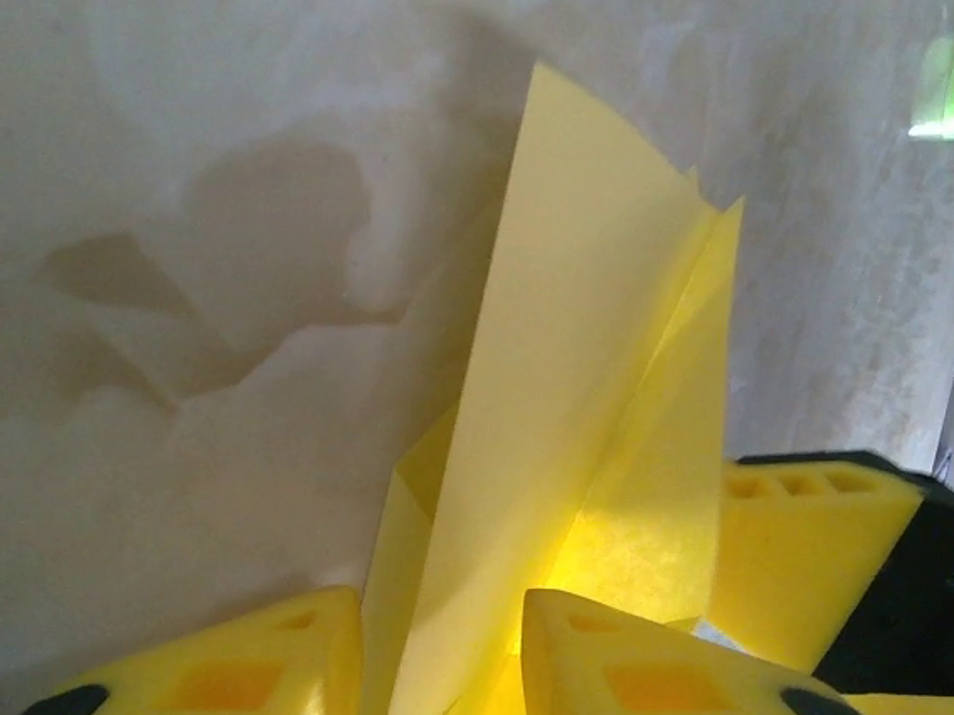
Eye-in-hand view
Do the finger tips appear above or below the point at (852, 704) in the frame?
Above
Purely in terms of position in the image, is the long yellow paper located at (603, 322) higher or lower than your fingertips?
Higher
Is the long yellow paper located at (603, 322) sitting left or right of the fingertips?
Right
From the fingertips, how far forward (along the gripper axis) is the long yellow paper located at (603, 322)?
2 in
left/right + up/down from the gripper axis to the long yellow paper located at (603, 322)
1 in right / 1 in up
